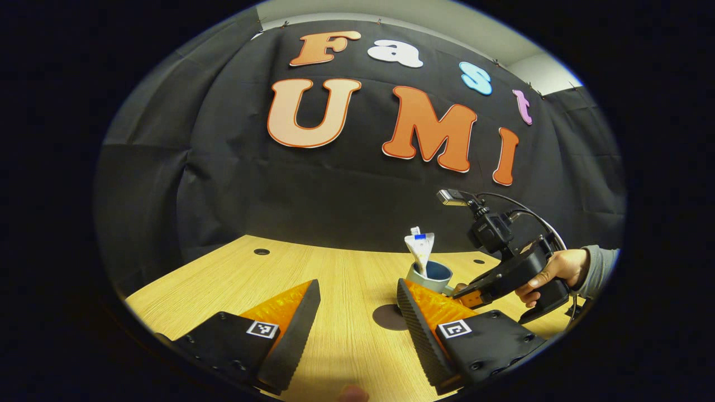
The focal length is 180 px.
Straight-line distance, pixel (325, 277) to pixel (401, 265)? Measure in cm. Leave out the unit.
29

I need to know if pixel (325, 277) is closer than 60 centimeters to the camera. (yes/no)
yes

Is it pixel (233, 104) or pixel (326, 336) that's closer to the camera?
pixel (326, 336)

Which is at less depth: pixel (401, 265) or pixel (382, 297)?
pixel (382, 297)

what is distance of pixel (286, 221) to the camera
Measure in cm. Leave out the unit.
63

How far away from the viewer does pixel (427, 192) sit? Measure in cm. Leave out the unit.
65

